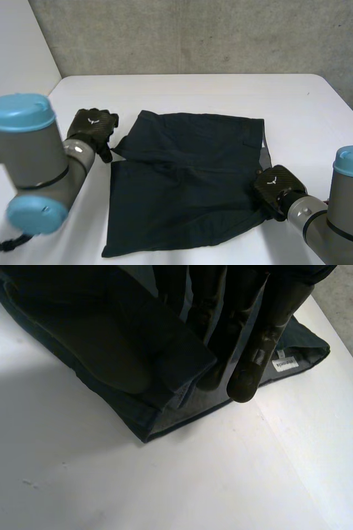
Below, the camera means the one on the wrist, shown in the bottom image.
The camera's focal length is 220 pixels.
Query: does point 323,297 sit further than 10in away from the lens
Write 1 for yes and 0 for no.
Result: 1
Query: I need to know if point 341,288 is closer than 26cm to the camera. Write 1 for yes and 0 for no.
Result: 0
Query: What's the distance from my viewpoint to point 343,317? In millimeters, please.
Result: Its depth is about 576mm.
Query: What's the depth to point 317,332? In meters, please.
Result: 0.528m, roughly.
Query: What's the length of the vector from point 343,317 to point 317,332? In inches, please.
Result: 5.0in
